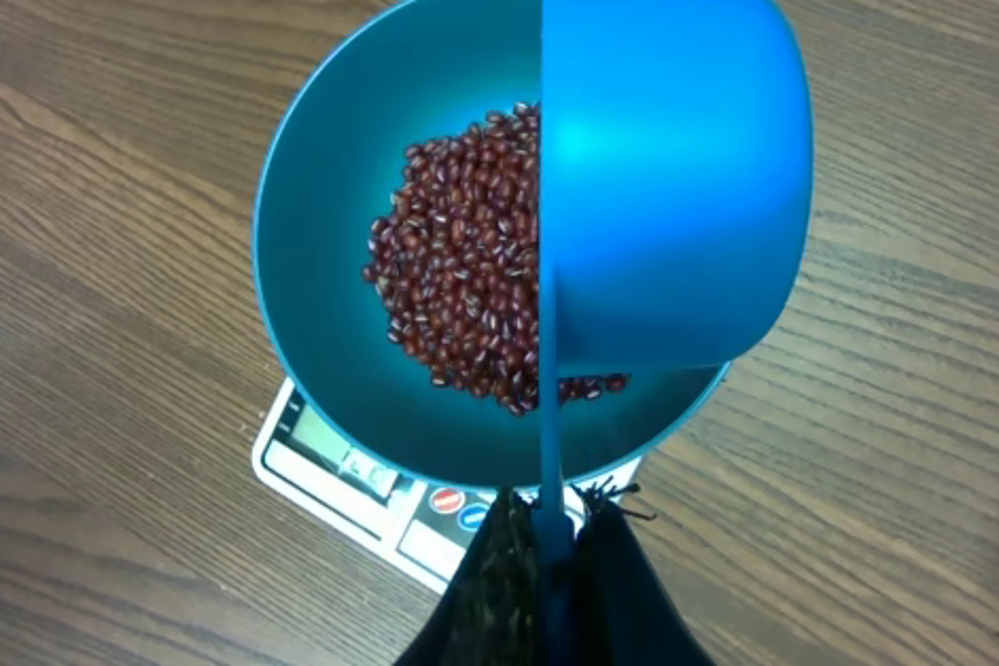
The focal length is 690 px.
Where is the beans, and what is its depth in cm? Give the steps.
Location: (459, 266)
Edge pixels: (449, 136), (449, 387)
Size in the image = 387 - 136 = 251 px
Physical size ≈ 10.1 cm
Distance from the camera = focal length × physical size / size in the image = 690 × 10.1 / 251 = 27.8 cm
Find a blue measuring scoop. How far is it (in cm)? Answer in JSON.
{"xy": [671, 170], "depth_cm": 9.4}
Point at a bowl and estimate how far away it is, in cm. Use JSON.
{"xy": [327, 221], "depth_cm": 25.9}
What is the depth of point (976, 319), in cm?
29.8
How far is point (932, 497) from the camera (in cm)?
29.1
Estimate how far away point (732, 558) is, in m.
0.296
